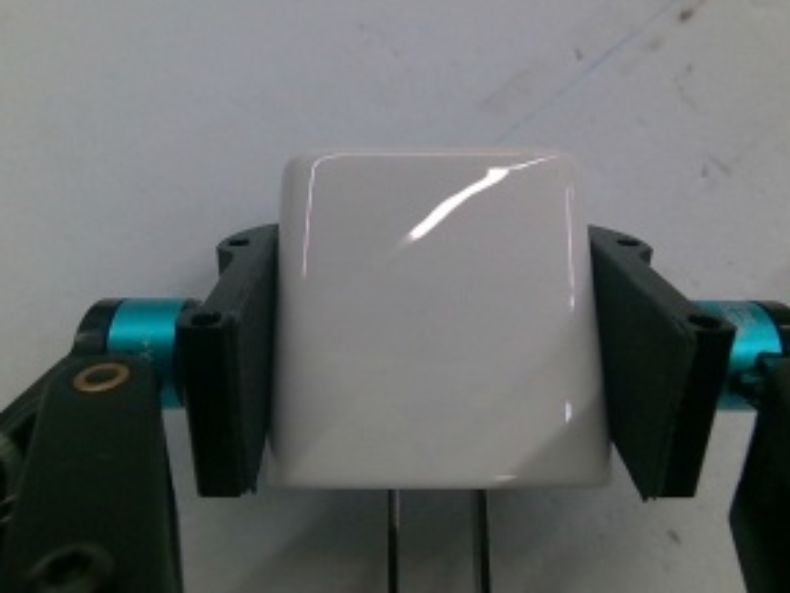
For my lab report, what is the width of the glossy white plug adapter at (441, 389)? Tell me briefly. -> Looks like 4.0 centimetres.
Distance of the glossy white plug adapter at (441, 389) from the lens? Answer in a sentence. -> The camera is 7.2 centimetres from the glossy white plug adapter at (441, 389).
